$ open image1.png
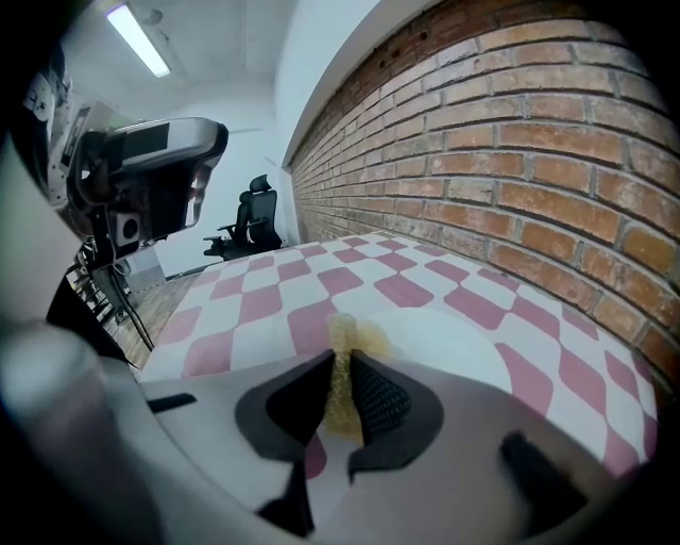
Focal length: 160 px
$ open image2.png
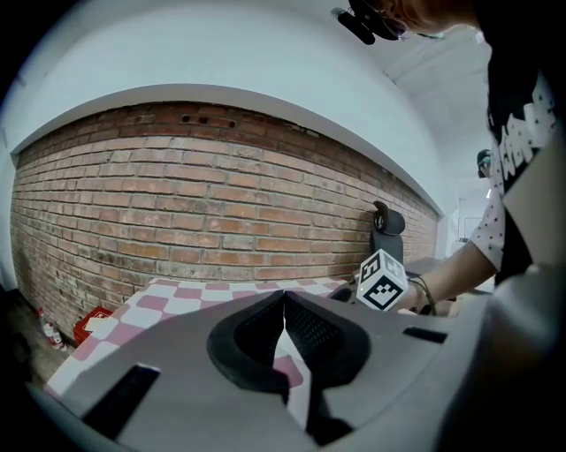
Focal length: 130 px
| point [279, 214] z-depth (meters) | 0.524 |
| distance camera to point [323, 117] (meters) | 0.431 |
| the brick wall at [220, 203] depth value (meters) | 0.447 |
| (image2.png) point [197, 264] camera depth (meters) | 0.423 |
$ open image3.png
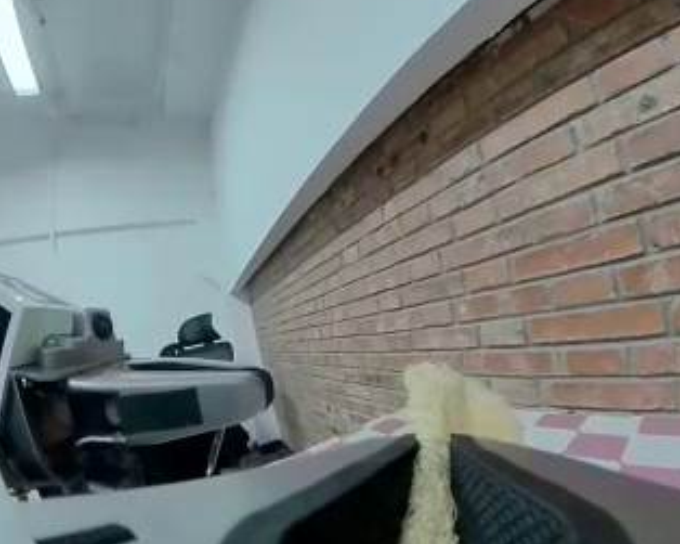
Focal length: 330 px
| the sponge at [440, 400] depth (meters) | 0.111 |
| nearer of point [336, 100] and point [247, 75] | point [336, 100] |
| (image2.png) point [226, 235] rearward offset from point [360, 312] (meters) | 0.394 |
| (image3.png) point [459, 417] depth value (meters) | 0.110 |
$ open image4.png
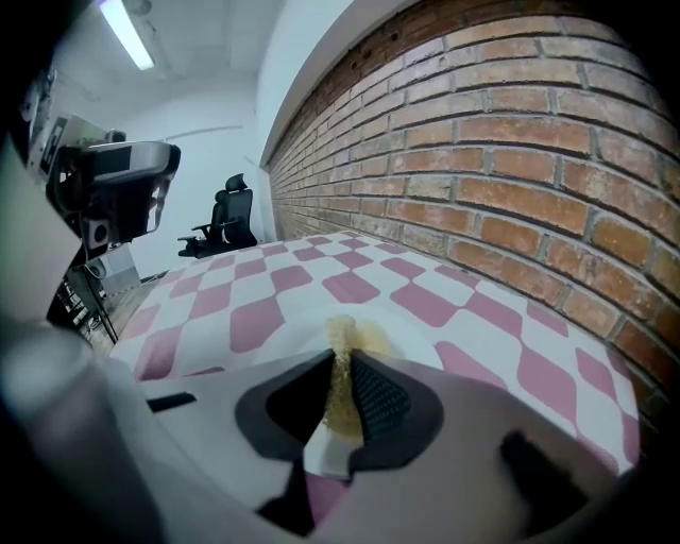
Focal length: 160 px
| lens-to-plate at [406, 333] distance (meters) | 0.151 |
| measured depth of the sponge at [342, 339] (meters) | 0.113 |
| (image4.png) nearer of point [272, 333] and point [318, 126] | point [272, 333] |
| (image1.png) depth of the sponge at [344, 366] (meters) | 0.102 |
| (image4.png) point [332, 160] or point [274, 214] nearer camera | point [332, 160] |
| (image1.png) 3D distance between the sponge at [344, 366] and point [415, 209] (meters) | 0.466 |
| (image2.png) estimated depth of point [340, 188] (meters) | 0.632 |
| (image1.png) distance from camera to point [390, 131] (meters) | 0.407 |
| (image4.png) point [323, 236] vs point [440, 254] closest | point [440, 254] |
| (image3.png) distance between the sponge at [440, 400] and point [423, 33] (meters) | 0.592 |
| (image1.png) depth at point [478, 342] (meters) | 0.130 |
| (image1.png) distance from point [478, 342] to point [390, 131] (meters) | 0.601 |
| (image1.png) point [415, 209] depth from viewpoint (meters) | 0.431 |
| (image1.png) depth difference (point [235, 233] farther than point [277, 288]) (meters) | 1.419 |
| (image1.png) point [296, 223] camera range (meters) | 2.518 |
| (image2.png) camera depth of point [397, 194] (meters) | 0.855 |
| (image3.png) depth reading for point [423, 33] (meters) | 0.477 |
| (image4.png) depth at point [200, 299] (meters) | 0.210 |
